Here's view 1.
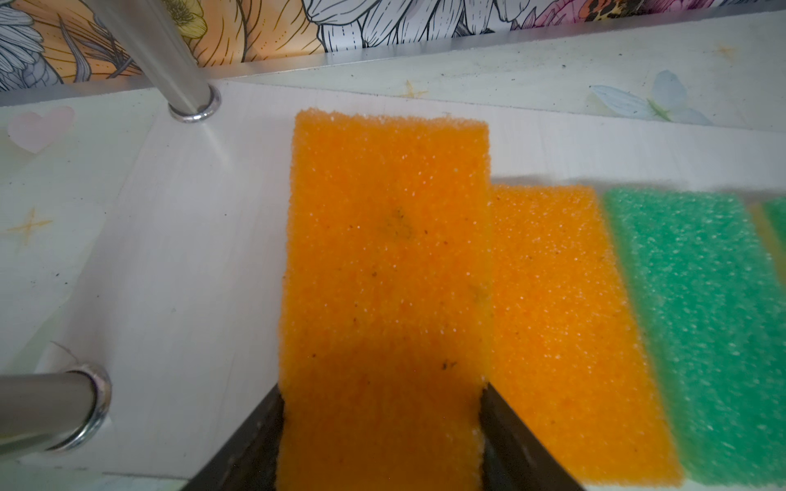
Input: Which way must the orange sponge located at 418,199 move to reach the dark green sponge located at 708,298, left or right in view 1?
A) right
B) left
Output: A
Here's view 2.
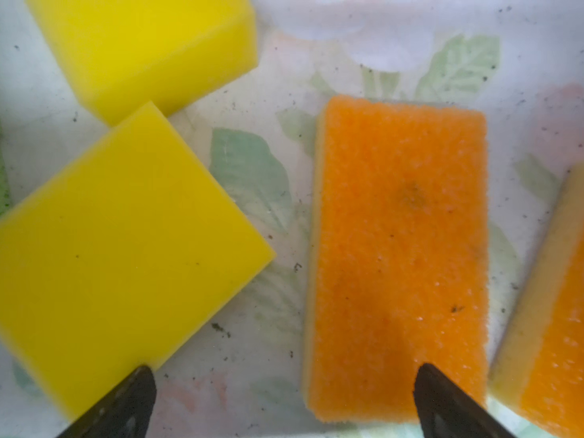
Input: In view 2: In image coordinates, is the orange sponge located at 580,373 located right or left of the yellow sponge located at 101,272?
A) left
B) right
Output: B
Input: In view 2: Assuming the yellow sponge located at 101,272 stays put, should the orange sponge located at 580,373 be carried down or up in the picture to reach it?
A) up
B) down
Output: A
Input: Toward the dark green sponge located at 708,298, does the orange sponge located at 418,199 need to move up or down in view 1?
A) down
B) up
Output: A
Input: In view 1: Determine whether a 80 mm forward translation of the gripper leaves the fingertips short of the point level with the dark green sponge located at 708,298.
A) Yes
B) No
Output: B
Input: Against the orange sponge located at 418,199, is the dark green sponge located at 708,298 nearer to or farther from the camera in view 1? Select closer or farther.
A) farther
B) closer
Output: A
